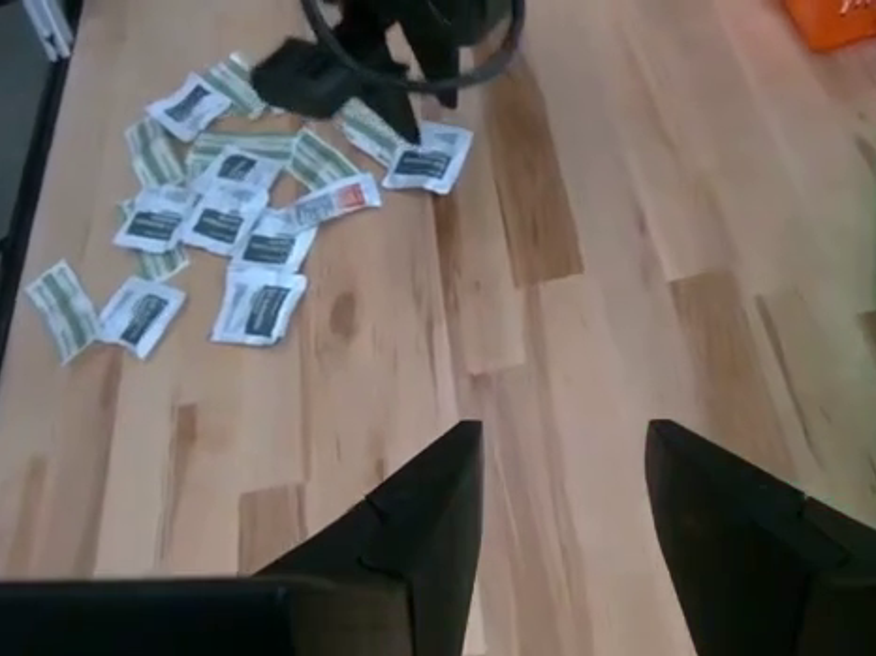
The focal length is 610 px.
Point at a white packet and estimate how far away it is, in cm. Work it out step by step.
Location: (141, 309)
Edges: (123, 345), (154, 283)
Apparent size = sqrt((154 - 123)^2 + (345 - 283)^2) = 69 px
Physical size ≈ 4.7 cm
Depth = focal length * physical size / apparent size = 610 * 4.7 / 69 = 41.6 cm
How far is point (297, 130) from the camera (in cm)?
45.2
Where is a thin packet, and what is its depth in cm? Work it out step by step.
Location: (264, 292)
Edges: (250, 344), (269, 269)
Apparent size = sqrt((269 - 250)^2 + (344 - 269)^2) = 77 px
Physical size ≈ 5.2 cm
Depth = focal length * physical size / apparent size = 610 * 5.2 / 77 = 41.2 cm
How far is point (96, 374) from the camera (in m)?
0.395
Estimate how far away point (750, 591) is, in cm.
6.9
